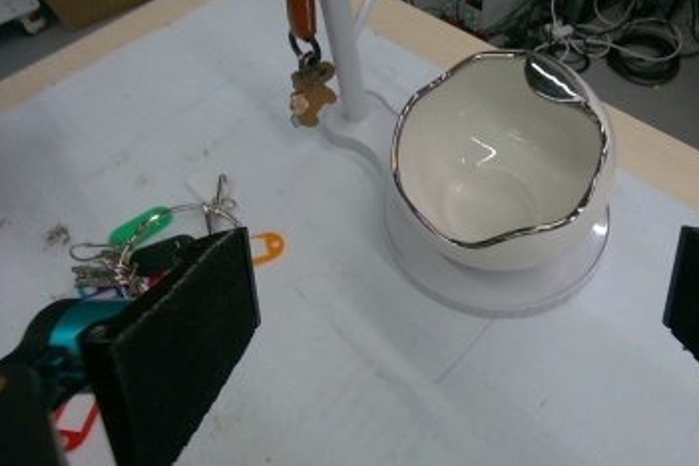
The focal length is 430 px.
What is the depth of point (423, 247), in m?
0.30
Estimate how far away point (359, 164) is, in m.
0.36
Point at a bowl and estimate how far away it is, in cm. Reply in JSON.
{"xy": [502, 152], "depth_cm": 31.6}
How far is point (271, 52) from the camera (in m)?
0.44
